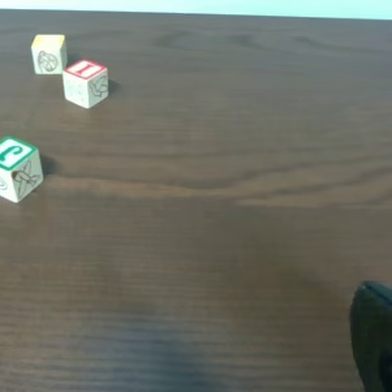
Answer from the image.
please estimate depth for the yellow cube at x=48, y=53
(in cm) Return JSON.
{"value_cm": 41.7}
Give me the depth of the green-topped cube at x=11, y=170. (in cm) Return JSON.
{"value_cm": 27.8}
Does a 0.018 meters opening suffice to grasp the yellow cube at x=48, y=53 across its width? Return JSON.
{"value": false}
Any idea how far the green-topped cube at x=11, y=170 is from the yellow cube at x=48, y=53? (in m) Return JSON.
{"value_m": 0.179}
